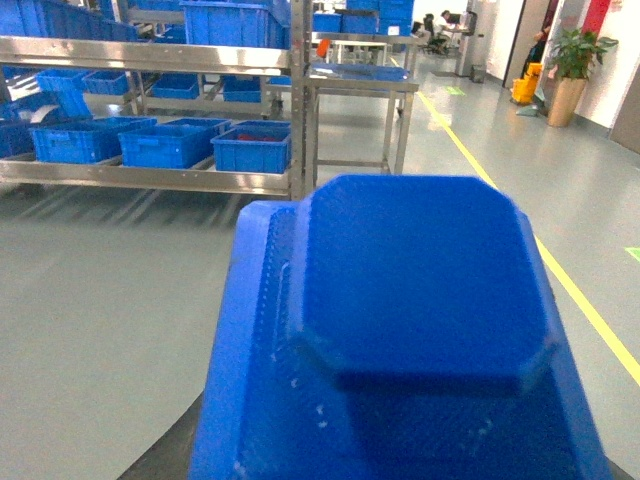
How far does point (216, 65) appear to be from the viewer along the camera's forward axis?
65.86 inches

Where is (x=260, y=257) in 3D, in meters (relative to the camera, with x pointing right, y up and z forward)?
(-0.013, -0.001, 0.077)

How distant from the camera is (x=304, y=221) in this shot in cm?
6.4

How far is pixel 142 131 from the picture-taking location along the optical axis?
2.104 meters

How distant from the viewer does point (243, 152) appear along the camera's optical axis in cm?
192.2

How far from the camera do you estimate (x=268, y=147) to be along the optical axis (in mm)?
1910

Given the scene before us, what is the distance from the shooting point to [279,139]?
2301mm

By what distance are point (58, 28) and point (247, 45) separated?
2.682ft

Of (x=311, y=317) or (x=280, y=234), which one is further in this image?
(x=280, y=234)

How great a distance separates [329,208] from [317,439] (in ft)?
0.117

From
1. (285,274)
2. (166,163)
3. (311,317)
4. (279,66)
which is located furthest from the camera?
(166,163)

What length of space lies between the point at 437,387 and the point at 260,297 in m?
0.035

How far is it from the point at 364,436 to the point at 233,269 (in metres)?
0.038

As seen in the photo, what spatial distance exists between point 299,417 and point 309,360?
1.5cm

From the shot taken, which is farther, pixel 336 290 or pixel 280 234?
pixel 280 234

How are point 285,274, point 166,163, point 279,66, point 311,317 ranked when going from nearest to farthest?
1. point 311,317
2. point 285,274
3. point 279,66
4. point 166,163

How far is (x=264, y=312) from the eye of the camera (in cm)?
7.2

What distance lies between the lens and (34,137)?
1.968m

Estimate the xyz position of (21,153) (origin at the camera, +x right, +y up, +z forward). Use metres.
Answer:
(-1.595, 0.504, 2.078)

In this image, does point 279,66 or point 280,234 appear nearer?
point 280,234

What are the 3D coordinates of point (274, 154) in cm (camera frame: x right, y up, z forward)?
(-26.2, 45.7, 192.4)

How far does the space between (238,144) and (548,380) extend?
195.7 centimetres

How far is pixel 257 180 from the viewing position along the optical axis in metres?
1.951
